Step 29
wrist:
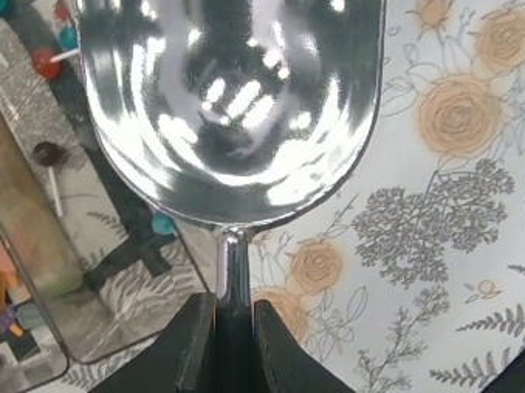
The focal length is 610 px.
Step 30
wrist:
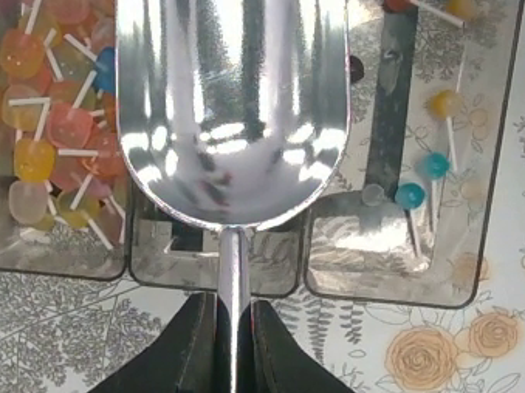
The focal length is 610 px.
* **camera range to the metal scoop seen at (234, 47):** 128 mm
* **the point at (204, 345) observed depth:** 111 mm
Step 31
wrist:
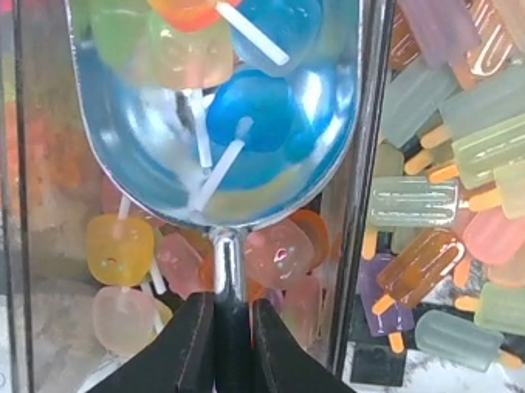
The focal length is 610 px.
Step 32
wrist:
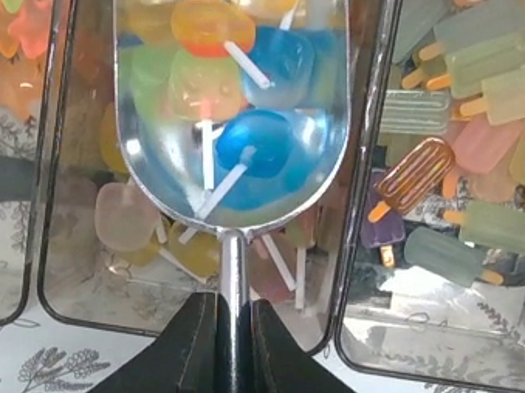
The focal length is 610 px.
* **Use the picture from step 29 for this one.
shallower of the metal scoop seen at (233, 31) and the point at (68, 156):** the metal scoop seen at (233, 31)
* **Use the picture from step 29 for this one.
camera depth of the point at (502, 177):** 315 mm
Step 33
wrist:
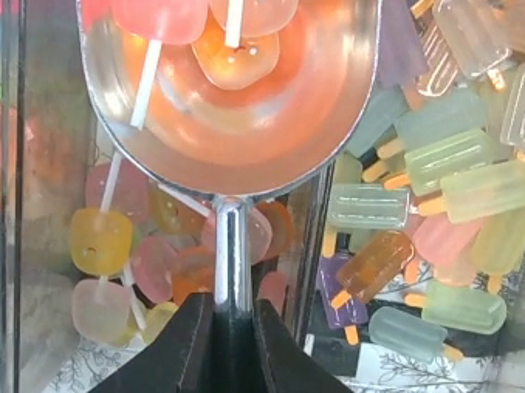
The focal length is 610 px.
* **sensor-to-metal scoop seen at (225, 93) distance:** 125 mm
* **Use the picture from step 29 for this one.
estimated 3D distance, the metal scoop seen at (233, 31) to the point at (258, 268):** 223 mm
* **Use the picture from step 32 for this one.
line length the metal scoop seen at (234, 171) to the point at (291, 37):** 34 mm
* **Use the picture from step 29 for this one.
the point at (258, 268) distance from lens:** 334 mm
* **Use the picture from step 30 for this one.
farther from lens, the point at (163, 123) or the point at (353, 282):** the point at (353, 282)
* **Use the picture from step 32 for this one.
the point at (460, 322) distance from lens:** 217 mm
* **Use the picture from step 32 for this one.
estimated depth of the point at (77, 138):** 177 mm
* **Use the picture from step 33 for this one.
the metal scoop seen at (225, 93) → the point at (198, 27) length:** 14 mm
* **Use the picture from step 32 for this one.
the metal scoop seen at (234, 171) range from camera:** 145 mm
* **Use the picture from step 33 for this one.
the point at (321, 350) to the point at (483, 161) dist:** 88 mm
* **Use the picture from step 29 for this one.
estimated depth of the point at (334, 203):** 325 mm
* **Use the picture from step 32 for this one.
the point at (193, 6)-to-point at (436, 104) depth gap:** 57 mm
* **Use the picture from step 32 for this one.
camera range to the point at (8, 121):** 211 mm
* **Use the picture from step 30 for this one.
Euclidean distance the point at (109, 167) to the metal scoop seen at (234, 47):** 190 mm
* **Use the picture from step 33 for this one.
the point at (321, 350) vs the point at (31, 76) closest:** the point at (31, 76)
